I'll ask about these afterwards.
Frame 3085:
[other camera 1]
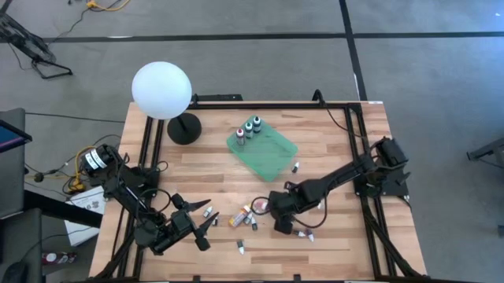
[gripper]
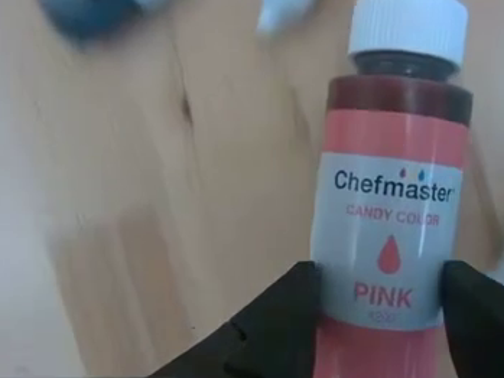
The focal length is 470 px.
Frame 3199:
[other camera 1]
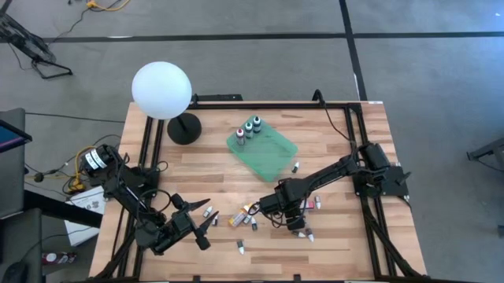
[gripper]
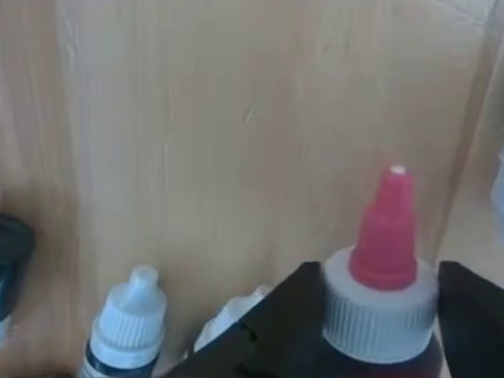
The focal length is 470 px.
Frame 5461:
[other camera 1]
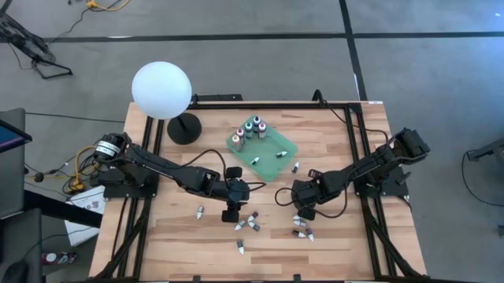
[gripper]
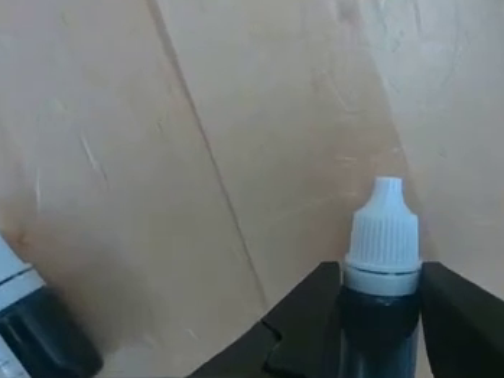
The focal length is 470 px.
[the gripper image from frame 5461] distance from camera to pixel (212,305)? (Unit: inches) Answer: 4.7
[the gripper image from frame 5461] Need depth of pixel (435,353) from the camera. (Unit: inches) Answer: 3.4
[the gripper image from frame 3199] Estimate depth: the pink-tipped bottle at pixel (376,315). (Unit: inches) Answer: 3.5
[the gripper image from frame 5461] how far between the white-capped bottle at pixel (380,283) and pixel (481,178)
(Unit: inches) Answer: 1.6
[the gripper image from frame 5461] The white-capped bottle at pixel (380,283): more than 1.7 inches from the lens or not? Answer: yes
